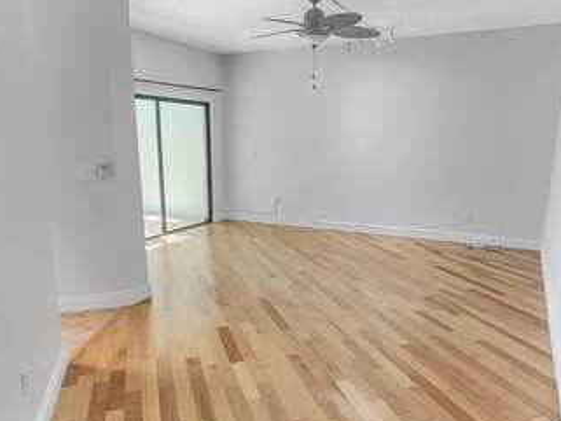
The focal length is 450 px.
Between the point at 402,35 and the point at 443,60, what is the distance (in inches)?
24.1

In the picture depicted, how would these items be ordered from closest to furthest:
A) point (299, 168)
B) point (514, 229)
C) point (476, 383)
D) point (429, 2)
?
point (476, 383), point (429, 2), point (514, 229), point (299, 168)

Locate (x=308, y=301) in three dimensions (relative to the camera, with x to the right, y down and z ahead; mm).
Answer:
(251, 815, 3892)

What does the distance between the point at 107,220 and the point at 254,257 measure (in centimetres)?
215

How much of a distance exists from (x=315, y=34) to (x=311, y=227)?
3.71m

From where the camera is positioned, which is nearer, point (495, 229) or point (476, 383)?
point (476, 383)

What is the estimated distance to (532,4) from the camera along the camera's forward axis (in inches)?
181

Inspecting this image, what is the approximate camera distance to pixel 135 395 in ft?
7.89

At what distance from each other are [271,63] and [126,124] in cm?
397

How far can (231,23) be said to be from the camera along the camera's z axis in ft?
18.0

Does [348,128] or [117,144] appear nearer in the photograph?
[117,144]

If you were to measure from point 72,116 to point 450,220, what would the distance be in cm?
483

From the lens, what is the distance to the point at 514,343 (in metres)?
3.03

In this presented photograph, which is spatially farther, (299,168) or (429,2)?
(299,168)

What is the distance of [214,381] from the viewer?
254 cm

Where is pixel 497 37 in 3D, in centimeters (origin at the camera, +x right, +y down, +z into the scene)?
(266, -208, 569)

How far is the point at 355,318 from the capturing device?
11.4 ft

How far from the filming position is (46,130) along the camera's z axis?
3.44 metres

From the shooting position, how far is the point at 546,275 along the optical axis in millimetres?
4374

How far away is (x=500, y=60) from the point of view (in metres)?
5.70

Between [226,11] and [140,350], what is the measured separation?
3.65m

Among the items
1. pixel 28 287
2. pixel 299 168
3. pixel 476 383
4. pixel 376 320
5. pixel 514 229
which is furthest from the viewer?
pixel 299 168

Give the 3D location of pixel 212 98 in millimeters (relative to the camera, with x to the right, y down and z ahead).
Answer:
(-1077, -1743, 7384)
